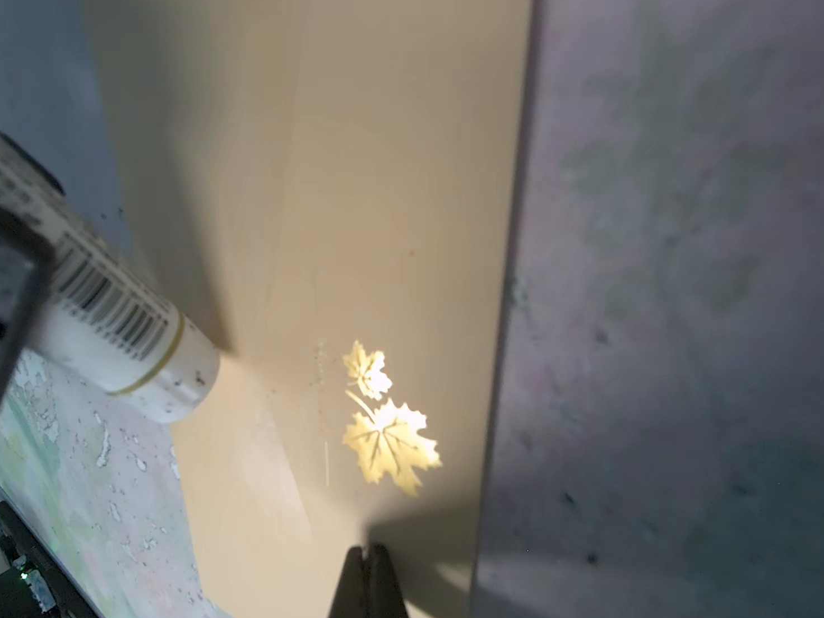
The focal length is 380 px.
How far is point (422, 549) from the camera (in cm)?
8.6
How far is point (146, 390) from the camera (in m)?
0.086
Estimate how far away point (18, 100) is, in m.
0.131
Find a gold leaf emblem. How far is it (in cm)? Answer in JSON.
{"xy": [388, 422], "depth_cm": 8.1}
